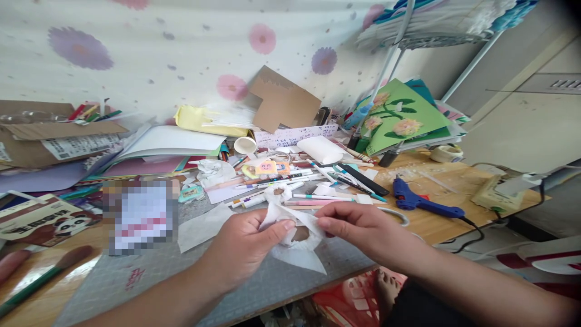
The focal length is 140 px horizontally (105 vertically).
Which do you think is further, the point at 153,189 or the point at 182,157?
the point at 182,157

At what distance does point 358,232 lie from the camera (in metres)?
0.14

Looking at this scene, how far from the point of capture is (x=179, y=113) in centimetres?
39.6

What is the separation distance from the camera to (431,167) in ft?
1.45

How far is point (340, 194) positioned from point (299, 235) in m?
0.19

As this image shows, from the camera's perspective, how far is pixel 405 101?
1.344 ft

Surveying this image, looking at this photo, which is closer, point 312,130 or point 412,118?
point 412,118

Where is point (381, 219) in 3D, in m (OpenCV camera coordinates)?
(0.093, 0.078, 0.145)

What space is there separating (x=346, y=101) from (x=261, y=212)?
0.68 m

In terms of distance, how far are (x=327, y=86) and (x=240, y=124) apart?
395mm

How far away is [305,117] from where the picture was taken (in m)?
0.52

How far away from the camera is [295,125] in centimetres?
50.2

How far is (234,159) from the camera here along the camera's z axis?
45.8cm

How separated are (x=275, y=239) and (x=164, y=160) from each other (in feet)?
1.48

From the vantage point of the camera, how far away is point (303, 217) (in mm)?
165

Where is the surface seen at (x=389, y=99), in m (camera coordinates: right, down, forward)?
(0.317, -0.267, 0.454)

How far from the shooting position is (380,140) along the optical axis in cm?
44.1

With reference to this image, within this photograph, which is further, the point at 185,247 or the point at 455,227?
the point at 455,227

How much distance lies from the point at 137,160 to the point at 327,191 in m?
0.53

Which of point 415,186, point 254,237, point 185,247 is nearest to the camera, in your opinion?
point 254,237

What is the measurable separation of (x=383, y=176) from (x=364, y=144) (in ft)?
0.52

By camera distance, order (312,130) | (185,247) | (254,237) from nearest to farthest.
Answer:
(254,237)
(185,247)
(312,130)

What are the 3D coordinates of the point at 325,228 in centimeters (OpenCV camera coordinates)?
(3.8, 9.6, 15.4)
